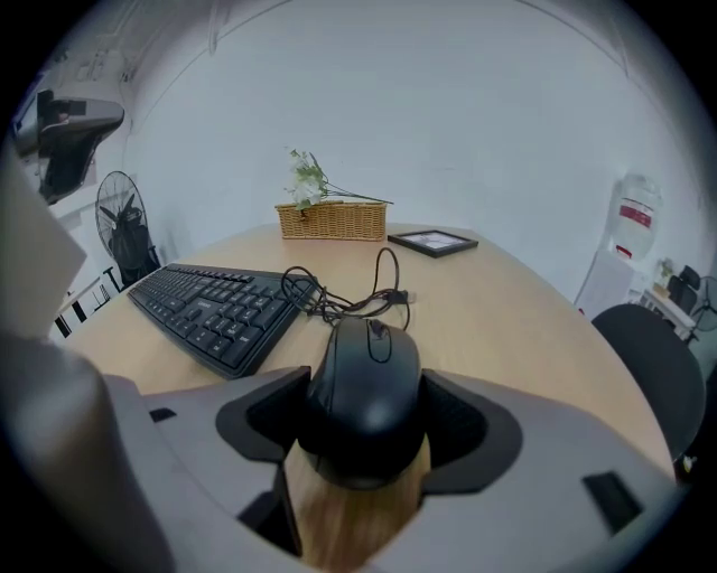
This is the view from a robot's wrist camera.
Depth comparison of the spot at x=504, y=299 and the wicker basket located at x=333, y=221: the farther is the wicker basket located at x=333, y=221.
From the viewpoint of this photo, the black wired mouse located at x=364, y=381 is 8.3 cm away.
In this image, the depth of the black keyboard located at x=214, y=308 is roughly 14.5 cm.
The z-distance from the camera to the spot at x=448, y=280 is 24.0 cm.
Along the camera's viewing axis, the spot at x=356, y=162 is 58.0 cm out.
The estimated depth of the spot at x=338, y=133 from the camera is 53.0 cm.
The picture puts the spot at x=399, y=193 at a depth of 60.9 cm.
